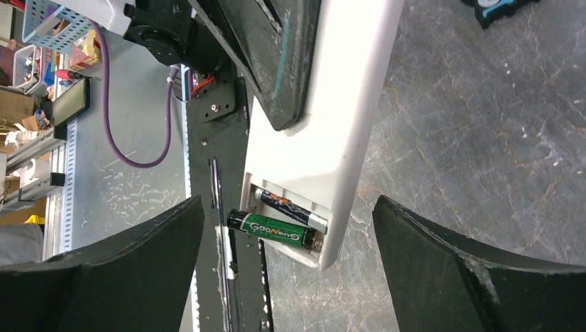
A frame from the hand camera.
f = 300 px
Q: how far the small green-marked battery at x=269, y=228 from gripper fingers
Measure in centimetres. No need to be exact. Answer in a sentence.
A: Measured from the fingertips, the small green-marked battery at x=269, y=228 is 2 cm away.
